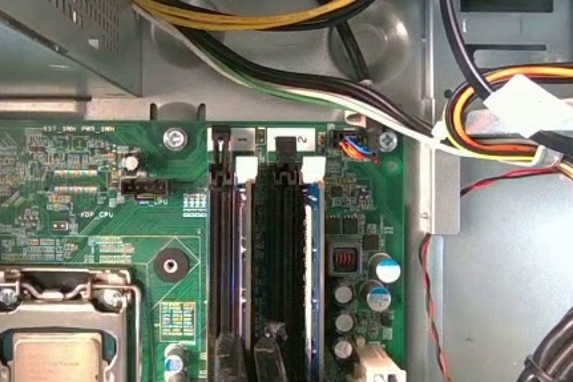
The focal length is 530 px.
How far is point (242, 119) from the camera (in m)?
0.188
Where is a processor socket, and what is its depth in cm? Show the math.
Location: (57, 372)
Opposite edges: (11, 381), (101, 381)
Apparent span = 101 - 11 = 90 px
Physical span: about 3.0 cm
Depth = focal length * physical span / apparent span = 530 * 3.0 / 90 = 17.7 cm
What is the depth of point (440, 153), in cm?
18.5
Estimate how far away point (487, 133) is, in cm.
17.4
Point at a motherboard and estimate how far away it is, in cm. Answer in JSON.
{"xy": [1, 276], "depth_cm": 17.8}
